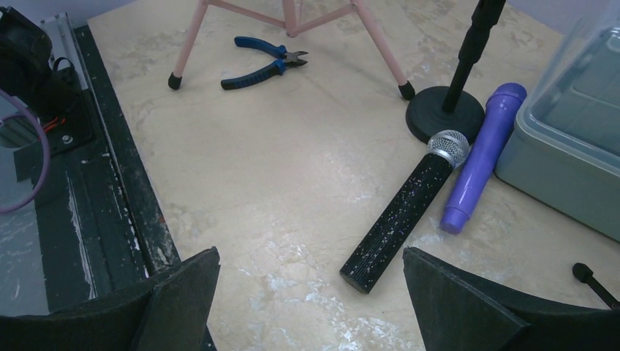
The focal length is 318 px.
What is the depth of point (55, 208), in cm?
43.0
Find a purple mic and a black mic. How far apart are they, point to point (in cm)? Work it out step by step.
Purple mic: at (479, 156), depth ≈ 37.8 cm
Black mic: at (405, 215), depth ≈ 35.6 cm
Difference in the image plane ≈ 11.7 cm
Depth difference = 37.8 − 35.6 = 2.2 cm
Straight-line distance = √(difference in the image plane² + depth difference²) = √(11.7² + 2.2²) = 11.9 cm
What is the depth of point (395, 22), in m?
0.587
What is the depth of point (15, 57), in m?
0.411
